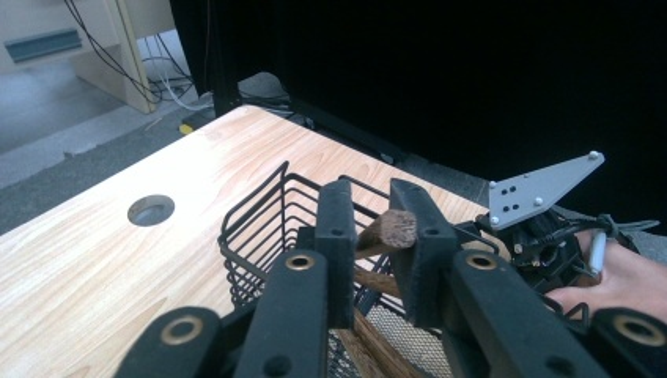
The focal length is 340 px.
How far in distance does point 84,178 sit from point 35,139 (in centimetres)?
36.7

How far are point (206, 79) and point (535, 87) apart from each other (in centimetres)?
120.4

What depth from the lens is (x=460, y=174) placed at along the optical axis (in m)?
1.413

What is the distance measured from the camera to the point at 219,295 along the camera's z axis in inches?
12.70

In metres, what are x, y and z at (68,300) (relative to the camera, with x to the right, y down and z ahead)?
(-0.240, 0.100, 0.305)

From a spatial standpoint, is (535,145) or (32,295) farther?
(535,145)

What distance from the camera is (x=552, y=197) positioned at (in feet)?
0.807

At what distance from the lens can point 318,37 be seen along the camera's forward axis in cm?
132.1

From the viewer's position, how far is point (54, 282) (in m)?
0.315

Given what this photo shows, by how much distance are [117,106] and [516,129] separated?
170.7 cm

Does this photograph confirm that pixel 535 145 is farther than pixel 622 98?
Yes

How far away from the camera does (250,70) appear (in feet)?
5.081

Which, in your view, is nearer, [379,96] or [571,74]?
[571,74]

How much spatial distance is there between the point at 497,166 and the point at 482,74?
1.044 ft

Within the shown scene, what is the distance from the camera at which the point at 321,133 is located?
1563mm

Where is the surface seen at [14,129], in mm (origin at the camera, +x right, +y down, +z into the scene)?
(-1322, -244, 1404)

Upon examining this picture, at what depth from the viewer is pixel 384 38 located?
116.3cm

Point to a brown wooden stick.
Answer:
[390, 230]
